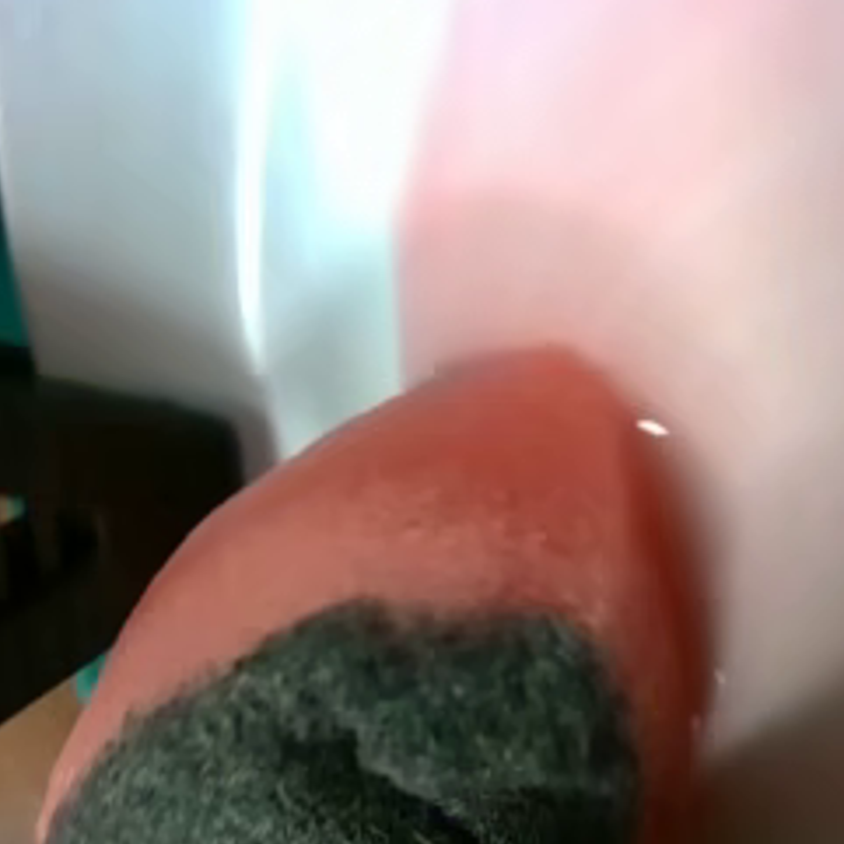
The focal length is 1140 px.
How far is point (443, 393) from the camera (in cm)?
9.1
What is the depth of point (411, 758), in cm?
7.4
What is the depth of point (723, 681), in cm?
8.7
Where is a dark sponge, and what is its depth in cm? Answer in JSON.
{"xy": [372, 800], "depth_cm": 7.4}
